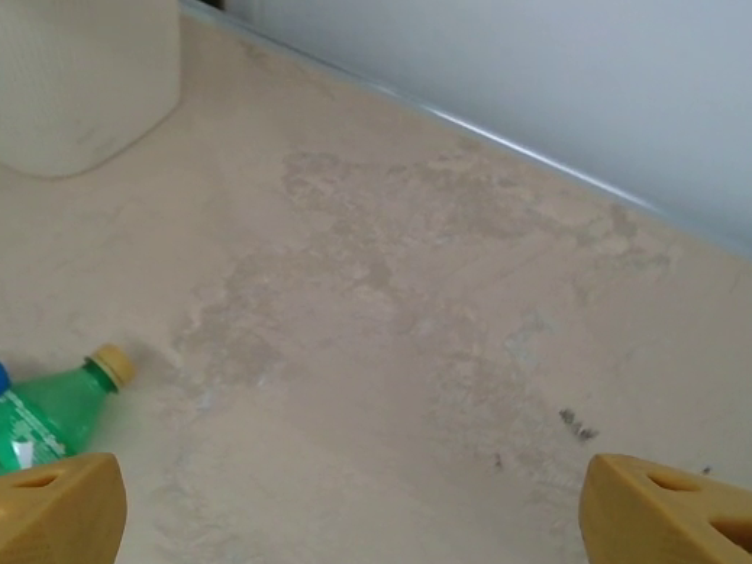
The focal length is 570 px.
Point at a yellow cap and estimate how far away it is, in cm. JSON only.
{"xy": [109, 357], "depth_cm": 37.5}
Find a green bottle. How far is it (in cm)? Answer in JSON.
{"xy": [41, 422], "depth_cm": 33.0}
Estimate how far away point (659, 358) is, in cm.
48.4
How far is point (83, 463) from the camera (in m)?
0.09
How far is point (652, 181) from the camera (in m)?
0.66
